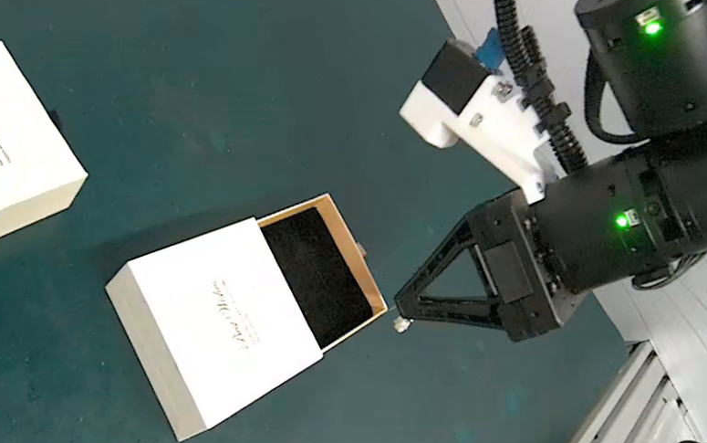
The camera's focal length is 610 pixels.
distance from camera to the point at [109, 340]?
31.6 centimetres
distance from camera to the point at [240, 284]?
34.1 centimetres
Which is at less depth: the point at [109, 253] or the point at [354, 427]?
the point at [109, 253]
